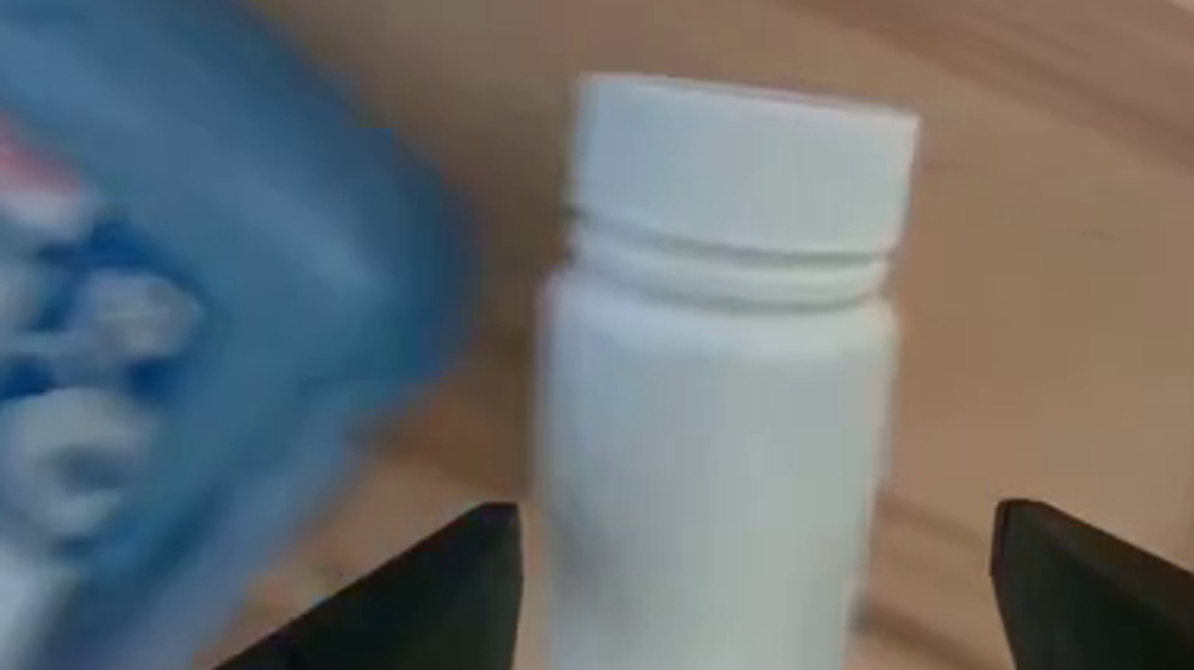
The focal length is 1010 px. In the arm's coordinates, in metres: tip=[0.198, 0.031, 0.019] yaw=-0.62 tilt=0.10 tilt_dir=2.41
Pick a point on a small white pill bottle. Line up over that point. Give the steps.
Small white pill bottle: pixel (724, 422)
Going straight down, the gripper lands at: (785, 564)
Gap right in the picture: about -0.007 m
Gap up in the picture: about 0.017 m
Picture right, in the arm's axes = (cos(yaw), sin(yaw)) = (cos(-0.62), sin(-0.62)) = (0.814, -0.581)
Picture up, in the arm's axes = (-sin(yaw), cos(yaw)) = (0.581, 0.814)
Move = gap right * picture right + gap up * picture up = -0.007 * (0.814, -0.581) + 0.017 * (0.581, 0.814) = (0.004, 0.018) m
New position = tip + move = (0.198, 0.031) + (0.004, 0.018) = (0.202, 0.049) m
Length of the move = sqrt(0.004^2 + 0.018^2) = 0.018 m
Lined up already (within 0.02 m)? 0.018 < 0.02, so yes
